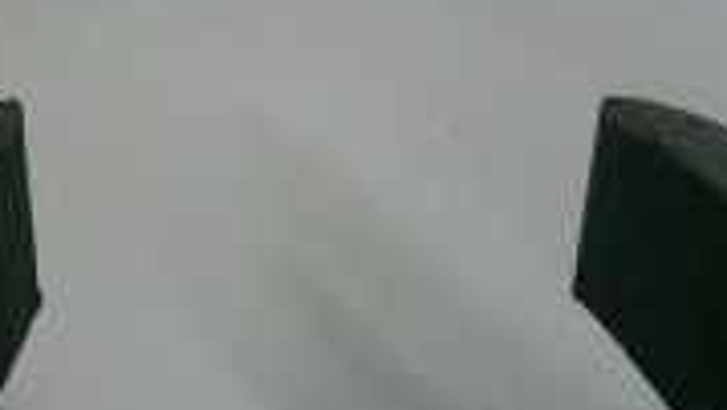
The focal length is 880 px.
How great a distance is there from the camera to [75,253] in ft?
0.571

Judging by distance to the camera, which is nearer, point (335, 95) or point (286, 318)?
point (286, 318)

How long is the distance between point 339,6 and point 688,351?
0.429 feet

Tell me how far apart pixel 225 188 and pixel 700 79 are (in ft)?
0.323

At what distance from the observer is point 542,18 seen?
0.646 feet

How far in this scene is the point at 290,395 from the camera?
0.518 ft

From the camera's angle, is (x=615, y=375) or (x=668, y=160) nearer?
(x=668, y=160)

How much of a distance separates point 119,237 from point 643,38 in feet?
0.383

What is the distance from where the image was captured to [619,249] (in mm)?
104

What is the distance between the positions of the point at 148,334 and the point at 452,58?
0.284ft

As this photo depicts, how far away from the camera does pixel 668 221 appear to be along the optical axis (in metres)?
0.094

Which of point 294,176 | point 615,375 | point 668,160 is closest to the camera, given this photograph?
point 668,160

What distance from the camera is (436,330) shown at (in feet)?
0.533

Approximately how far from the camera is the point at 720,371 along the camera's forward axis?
8.8 centimetres

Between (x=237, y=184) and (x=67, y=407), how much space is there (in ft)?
0.181

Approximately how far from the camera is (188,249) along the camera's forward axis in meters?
0.173

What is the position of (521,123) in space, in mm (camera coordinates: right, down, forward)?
(31, -17, 184)

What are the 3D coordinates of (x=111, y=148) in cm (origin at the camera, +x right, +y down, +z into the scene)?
(-5.5, -1.2, 18.6)

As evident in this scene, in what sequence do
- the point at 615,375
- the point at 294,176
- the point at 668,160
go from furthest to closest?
the point at 294,176 → the point at 615,375 → the point at 668,160

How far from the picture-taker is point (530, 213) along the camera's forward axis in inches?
6.83

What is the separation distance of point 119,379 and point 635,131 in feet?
0.343

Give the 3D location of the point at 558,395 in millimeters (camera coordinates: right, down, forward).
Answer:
(32, 32, 156)

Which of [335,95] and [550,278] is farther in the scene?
[335,95]
